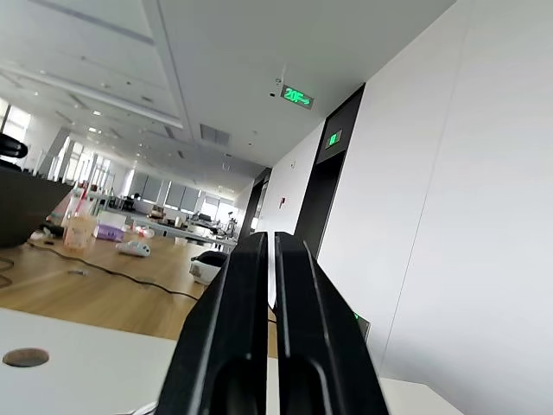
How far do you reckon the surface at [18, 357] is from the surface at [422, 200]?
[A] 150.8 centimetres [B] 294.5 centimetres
A
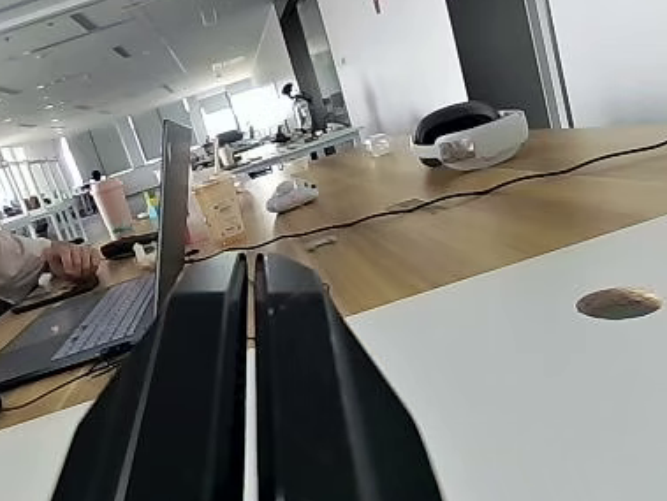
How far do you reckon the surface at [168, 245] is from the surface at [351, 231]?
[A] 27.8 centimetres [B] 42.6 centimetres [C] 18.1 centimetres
A
